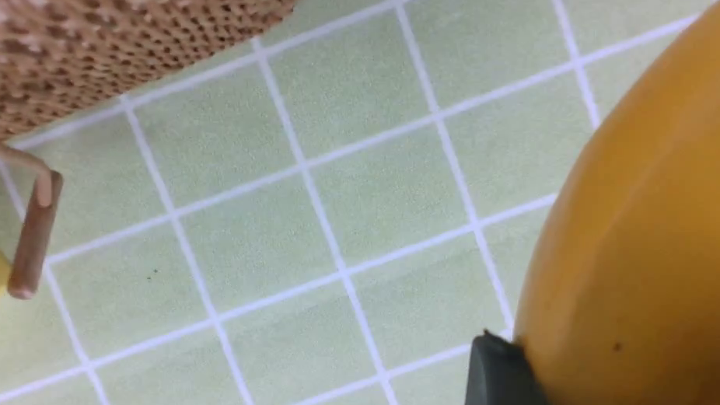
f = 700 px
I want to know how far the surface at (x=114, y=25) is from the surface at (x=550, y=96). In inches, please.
roughly 5.7 in
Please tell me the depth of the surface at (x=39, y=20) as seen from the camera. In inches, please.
roughly 4.5 in
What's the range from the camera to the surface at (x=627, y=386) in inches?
roughly 3.3 in
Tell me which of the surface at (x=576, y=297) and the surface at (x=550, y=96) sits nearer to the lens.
the surface at (x=576, y=297)
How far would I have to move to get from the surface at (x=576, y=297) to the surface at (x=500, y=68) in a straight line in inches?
roughly 6.3 in
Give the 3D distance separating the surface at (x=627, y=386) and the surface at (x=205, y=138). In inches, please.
roughly 6.8 in
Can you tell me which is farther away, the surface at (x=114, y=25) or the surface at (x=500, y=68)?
the surface at (x=500, y=68)
